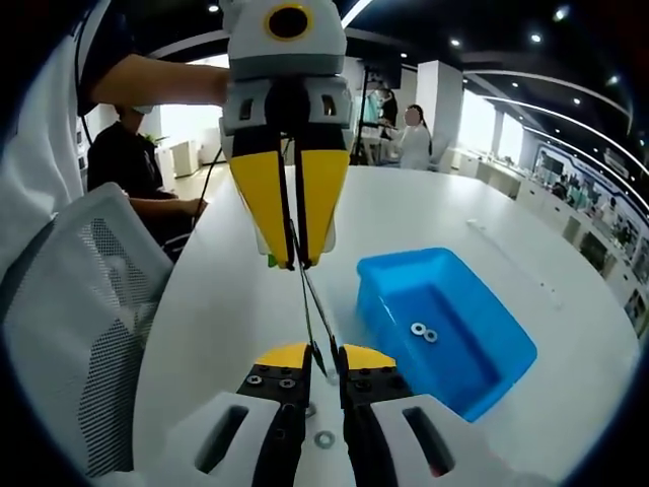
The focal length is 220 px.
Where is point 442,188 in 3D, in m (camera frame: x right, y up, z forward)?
(0.392, 0.203, 0.631)

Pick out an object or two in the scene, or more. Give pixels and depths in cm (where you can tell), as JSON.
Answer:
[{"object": "blue container", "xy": [487, 374], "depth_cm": 13.7}, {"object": "tweezers", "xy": [320, 312]}]

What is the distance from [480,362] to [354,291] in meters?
0.16

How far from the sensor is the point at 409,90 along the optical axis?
3.19 metres

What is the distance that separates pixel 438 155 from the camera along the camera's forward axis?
184.0 cm

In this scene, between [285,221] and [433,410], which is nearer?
[433,410]

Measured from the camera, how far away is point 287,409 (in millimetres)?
55

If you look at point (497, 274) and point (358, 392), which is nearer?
point (358, 392)

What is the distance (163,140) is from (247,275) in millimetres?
4217

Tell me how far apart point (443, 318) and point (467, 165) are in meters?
3.19

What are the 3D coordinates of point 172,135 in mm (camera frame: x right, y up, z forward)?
(-3012, 2208, 2964)

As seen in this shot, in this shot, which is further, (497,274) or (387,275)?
(497,274)

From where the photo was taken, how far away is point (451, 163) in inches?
130.32

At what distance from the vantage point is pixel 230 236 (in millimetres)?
318

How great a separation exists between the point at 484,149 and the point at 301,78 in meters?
5.35

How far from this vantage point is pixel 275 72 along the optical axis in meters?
0.10

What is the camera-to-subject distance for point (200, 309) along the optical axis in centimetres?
19.6

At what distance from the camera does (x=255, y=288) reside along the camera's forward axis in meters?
0.23
